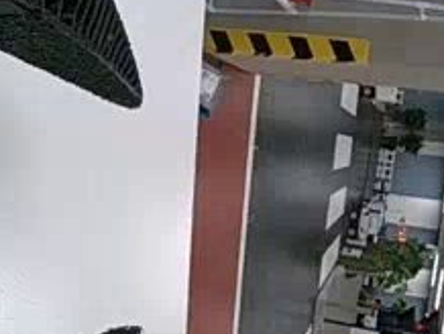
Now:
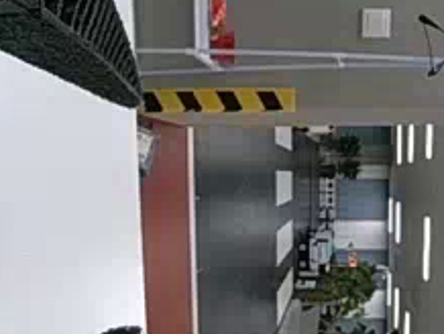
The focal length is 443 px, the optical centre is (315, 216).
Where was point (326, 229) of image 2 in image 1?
[380, 200]
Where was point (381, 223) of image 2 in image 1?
[437, 202]
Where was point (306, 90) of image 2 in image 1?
[381, 43]
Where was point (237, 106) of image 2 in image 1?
[308, 54]
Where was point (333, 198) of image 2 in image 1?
[390, 171]
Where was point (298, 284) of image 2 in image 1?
[344, 251]
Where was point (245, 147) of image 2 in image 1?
[309, 105]
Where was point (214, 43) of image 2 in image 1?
out of view
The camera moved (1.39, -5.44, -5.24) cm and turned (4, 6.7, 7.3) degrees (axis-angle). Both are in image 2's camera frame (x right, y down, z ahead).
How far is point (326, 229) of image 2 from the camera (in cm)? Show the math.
Same point in image 1: (380, 200)
Lens distortion: small
With the camera's turn undone = (380, 200) rotated by (-4, -6.7, -7.3) degrees = (327, 226)
Disparity in y = 226 - 229 = -3 px, too small to triangulate
Depth ≈ 900.2 cm
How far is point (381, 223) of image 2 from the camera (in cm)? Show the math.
Same point in image 1: (437, 202)
Lens distortion: small
With the camera's turn undone = (437, 202) rotated by (-4, -6.7, -7.3) degrees = (382, 221)
Disparity in y = 221 - 223 = -2 px, too small to triangulate
Depth ≈ 889.3 cm
